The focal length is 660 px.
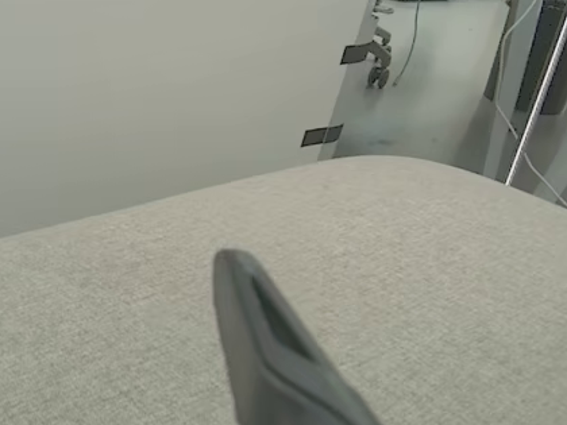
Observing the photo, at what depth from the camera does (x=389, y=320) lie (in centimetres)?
32.3

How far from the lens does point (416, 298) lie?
351 mm

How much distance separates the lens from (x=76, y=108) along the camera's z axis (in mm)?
543

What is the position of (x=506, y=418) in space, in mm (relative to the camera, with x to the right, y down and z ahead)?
(79, 77, 279)

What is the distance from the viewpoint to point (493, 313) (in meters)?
0.36

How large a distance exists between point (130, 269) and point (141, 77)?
0.31 metres

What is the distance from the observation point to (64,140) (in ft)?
1.80

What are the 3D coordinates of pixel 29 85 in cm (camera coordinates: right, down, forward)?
(-19.7, -10.4, 49.9)

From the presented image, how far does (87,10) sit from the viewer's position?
507 mm

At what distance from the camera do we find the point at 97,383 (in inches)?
8.84

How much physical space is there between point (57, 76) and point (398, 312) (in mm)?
332

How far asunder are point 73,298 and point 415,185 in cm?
31.5

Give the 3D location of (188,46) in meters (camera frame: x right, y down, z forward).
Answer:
(-0.083, -0.151, 0.604)

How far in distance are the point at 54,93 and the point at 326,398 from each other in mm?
492

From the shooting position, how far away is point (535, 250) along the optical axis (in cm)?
45.4

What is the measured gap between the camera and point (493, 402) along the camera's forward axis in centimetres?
28.6
